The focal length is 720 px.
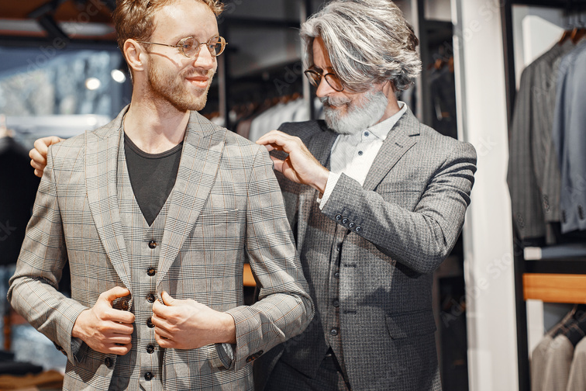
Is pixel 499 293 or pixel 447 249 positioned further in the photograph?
pixel 499 293

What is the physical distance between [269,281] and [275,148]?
38 centimetres

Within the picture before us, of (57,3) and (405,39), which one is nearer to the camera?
(405,39)

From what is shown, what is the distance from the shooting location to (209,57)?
1655 millimetres

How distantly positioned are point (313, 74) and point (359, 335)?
74cm

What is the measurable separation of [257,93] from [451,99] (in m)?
2.09

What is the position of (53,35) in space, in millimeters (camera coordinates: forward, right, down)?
(5540, -1891, -1261)

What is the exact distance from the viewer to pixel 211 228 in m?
1.63

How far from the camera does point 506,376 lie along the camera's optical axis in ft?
11.4

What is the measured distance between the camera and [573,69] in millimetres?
3248

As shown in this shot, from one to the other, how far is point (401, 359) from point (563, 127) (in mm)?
1852

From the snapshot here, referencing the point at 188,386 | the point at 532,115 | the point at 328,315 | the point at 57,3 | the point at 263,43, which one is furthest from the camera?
the point at 263,43

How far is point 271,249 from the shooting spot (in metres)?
1.65

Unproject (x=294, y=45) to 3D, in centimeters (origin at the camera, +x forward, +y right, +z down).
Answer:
(576, 1, -121)

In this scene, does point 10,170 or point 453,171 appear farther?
point 10,170

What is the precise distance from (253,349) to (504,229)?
2.25 metres

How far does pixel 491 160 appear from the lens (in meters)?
3.52

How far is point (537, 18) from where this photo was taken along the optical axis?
3.62 metres

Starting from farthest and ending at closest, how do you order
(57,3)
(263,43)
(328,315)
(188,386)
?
(263,43), (57,3), (328,315), (188,386)

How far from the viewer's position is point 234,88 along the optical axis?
19.6ft

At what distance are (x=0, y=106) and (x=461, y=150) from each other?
21.4 ft

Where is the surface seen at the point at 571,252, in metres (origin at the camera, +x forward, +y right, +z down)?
(3.64, 1.39, 0.28)

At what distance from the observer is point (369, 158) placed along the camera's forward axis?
2039 mm
